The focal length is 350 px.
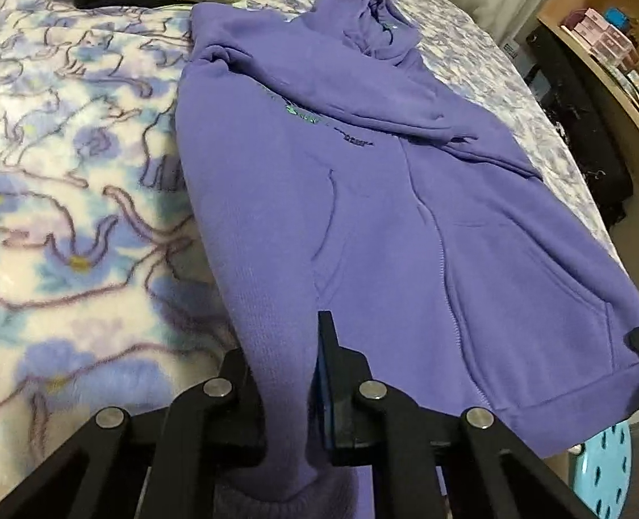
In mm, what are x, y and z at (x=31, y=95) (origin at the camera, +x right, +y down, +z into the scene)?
(-262, -148, 212)

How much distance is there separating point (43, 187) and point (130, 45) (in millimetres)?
221

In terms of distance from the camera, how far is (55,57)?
241 mm

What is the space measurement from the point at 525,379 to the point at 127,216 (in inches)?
13.04

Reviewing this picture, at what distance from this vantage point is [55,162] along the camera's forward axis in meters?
0.200

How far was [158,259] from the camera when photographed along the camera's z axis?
20.0 cm

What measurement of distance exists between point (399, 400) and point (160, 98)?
0.314 meters

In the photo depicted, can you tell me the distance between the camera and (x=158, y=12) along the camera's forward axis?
35.8 centimetres

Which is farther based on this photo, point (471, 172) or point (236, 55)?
point (471, 172)

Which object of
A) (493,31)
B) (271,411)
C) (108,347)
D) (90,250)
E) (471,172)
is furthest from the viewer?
(493,31)

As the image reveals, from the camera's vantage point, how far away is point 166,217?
21.8 cm

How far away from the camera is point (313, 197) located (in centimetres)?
26.9

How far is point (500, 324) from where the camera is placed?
0.262 meters

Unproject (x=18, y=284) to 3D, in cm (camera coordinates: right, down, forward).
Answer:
(-16.9, 1.8, 14.4)

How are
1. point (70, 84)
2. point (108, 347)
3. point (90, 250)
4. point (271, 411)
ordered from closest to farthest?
point (271, 411)
point (108, 347)
point (90, 250)
point (70, 84)

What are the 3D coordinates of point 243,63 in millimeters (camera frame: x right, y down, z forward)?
(-71, -189, 296)

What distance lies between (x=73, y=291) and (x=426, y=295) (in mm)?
238

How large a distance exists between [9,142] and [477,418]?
32.8cm

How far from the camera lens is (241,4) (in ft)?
1.336

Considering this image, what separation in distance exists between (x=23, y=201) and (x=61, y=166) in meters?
0.044

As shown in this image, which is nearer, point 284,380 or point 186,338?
point 284,380

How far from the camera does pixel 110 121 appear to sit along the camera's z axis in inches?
9.46

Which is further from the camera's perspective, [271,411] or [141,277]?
[141,277]
